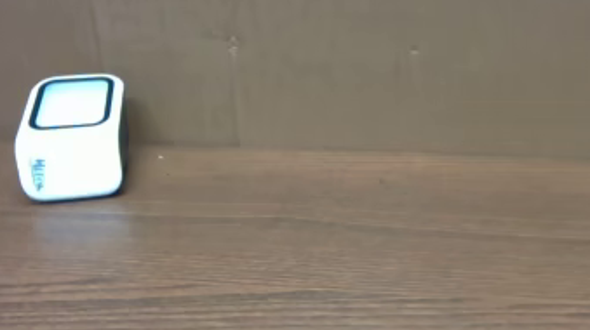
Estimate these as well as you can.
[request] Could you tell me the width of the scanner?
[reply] 9.6 cm.
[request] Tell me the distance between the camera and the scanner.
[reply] 50.9 cm.
